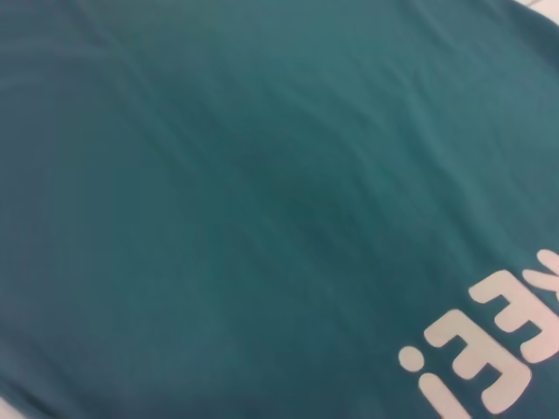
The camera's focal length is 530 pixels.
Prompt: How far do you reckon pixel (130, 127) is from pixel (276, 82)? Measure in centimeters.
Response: About 11.6 cm

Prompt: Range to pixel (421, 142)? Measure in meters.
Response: About 0.377 m

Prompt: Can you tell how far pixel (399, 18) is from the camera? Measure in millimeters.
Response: About 468 mm

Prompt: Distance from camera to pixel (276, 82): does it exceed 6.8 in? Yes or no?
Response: Yes

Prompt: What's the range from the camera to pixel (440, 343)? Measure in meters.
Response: About 0.289 m

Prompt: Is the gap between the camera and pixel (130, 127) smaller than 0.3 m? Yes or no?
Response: No

